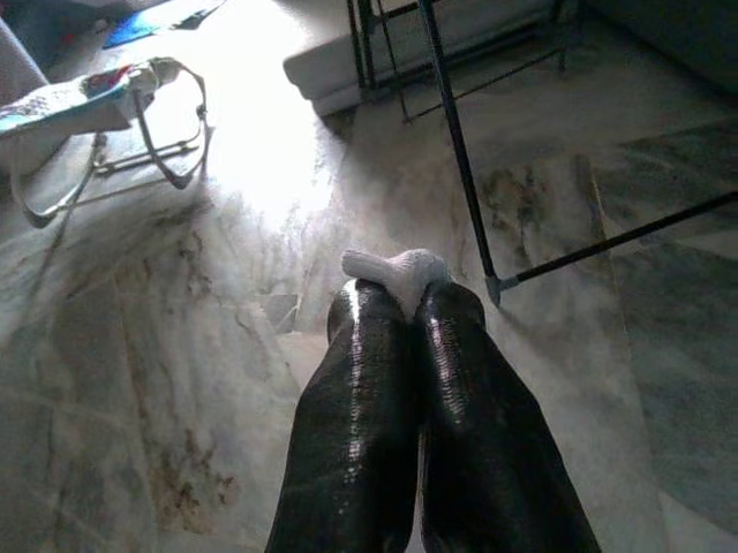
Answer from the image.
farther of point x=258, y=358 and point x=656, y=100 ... Point x=656, y=100.
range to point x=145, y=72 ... 110.8 cm.
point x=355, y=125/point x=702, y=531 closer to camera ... Point x=702, y=531.
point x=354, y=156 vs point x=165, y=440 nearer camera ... Point x=165, y=440.
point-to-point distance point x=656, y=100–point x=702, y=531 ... 83.1 cm.
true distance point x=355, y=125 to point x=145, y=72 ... 51.7 cm.
